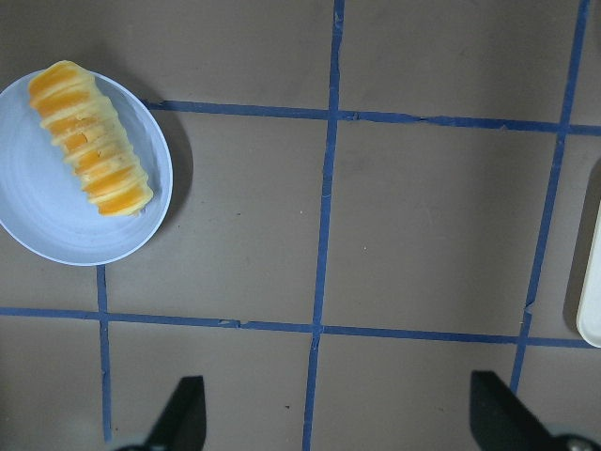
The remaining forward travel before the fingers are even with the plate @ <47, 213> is 316mm.
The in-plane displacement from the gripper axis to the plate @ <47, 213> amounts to 290mm left and 42mm up.
